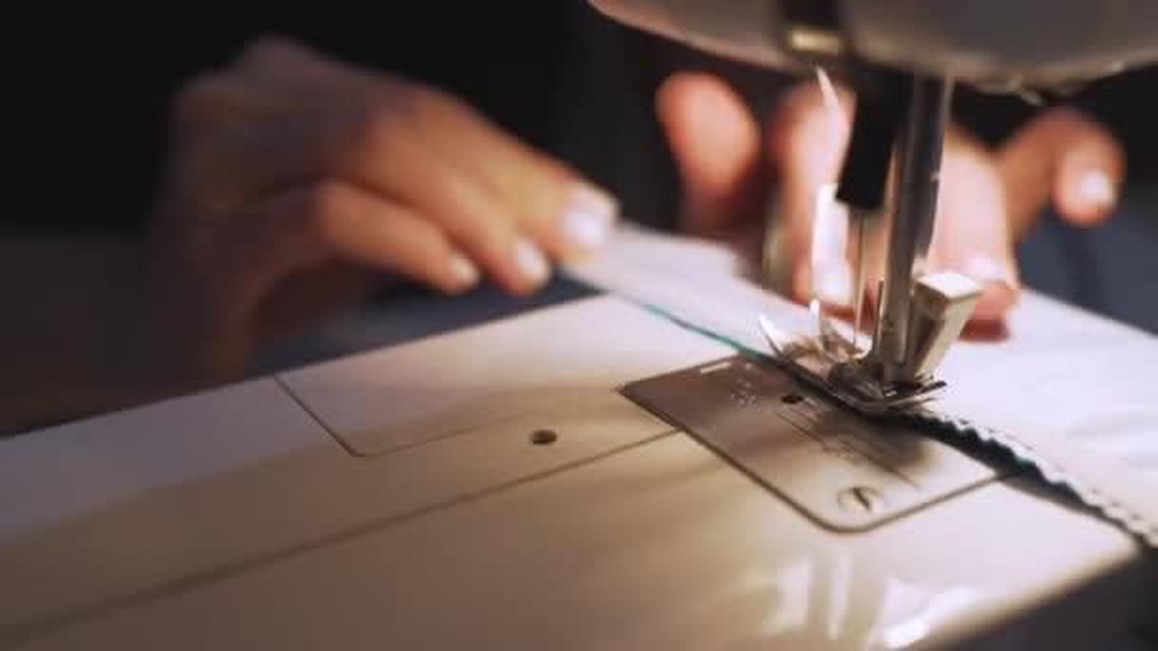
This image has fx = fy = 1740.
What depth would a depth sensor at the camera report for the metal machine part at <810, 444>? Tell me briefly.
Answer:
Maybe 32.6 cm.
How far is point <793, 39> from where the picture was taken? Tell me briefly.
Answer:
Around 30.6 cm.
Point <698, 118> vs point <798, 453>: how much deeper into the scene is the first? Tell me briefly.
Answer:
Approximately 10.9 cm.
